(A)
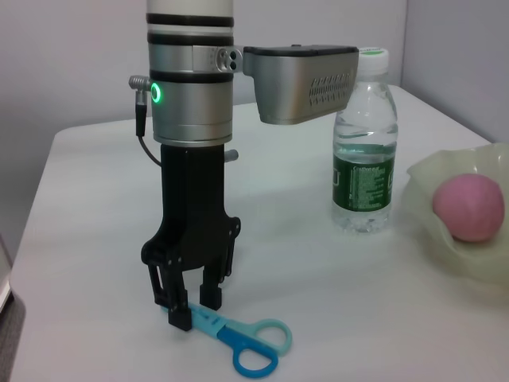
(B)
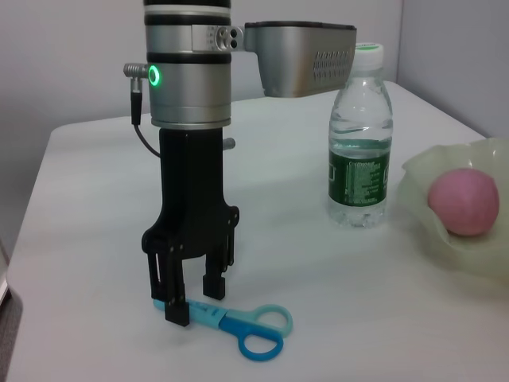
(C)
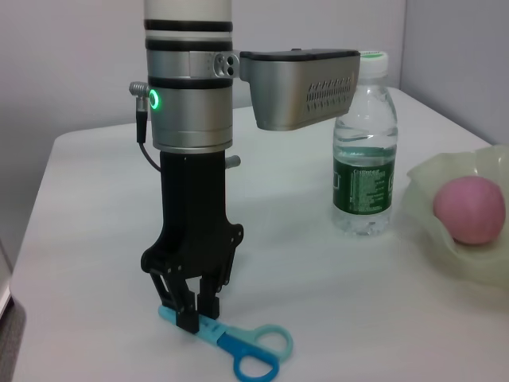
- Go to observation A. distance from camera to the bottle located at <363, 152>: 453 mm
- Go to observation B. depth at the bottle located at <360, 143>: 454 mm
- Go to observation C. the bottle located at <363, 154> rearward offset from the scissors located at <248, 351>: 78 mm
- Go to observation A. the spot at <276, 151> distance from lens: 685 mm
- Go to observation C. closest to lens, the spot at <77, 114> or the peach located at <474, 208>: the peach located at <474, 208>
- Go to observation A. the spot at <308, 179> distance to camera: 609 mm
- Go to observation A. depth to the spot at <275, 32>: 821 mm
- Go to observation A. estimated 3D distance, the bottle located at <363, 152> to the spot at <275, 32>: 440 mm
